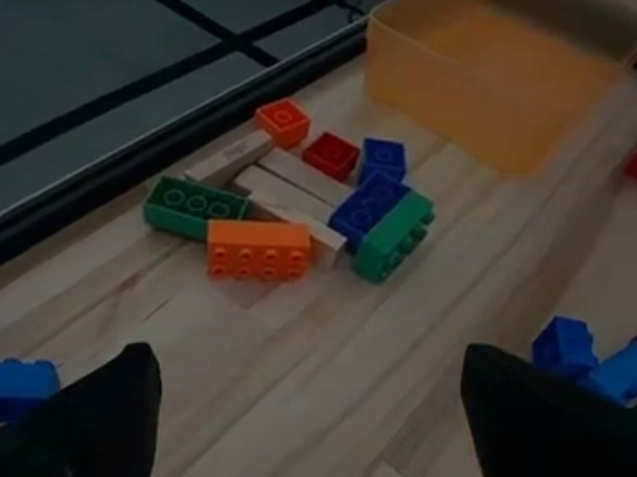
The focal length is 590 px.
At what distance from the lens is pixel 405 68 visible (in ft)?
1.660

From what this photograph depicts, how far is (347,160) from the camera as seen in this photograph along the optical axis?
44.5 cm

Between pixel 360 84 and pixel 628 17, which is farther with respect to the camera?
pixel 628 17

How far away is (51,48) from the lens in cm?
196.9

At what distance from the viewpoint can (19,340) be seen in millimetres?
326

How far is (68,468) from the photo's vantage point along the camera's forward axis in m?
0.062

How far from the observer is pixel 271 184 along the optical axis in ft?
1.396

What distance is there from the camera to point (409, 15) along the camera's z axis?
22.36 inches

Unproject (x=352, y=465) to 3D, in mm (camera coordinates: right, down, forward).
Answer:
(18, 122, 312)

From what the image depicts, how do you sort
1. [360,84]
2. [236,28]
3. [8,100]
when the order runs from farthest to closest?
[236,28], [8,100], [360,84]

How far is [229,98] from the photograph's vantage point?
0.478 meters

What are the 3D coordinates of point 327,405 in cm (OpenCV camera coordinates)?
(0.5, 9.5, 33.2)

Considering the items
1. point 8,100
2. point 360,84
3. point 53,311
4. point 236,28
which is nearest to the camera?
point 53,311

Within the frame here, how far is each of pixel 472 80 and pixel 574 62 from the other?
228 millimetres

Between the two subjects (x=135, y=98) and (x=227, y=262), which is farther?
(x=135, y=98)

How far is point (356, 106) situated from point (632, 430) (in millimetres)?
477

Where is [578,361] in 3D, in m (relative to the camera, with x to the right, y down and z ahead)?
(0.147, 0.071, 0.344)

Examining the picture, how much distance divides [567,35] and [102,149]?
4.391ft

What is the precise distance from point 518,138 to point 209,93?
5.150 ft

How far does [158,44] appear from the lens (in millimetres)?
2072

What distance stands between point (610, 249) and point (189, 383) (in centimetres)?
32.9

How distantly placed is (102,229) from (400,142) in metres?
0.254

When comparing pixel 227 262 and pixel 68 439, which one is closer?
pixel 68 439
